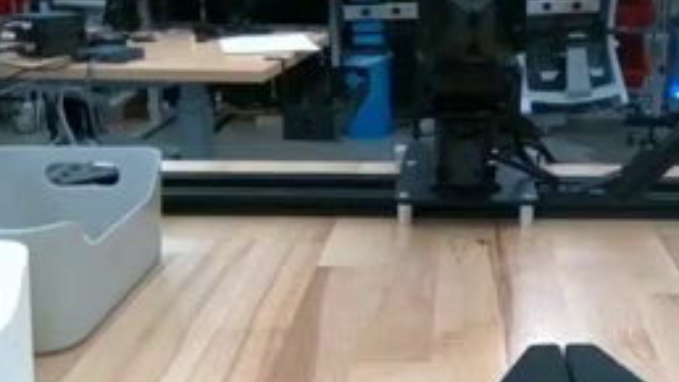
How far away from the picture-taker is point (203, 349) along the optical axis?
54.0cm

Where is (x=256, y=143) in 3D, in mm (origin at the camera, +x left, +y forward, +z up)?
(229, 2608, 136)

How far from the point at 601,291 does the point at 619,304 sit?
0.089 ft

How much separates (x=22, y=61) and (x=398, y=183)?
5.060 feet

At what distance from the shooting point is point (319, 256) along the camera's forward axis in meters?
0.679

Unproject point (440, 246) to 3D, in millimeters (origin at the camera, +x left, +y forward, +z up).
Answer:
(-84, 686, -45)

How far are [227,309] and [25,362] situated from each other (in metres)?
0.147

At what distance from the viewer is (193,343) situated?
545 millimetres

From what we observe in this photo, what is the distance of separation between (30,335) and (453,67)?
38.7 centimetres

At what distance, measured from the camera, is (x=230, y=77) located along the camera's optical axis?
196.9 cm

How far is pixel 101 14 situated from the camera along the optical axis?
8.414 feet

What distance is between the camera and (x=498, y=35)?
22.56 inches

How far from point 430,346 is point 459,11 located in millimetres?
219

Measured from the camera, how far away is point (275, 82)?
2253mm

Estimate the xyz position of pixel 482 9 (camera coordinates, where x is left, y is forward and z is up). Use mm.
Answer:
(-96, 561, 119)

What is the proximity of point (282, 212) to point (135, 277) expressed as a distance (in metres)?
0.193

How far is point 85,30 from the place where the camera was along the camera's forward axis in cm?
225.1

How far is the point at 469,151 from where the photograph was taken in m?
0.749

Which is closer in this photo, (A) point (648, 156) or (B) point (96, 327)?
(B) point (96, 327)
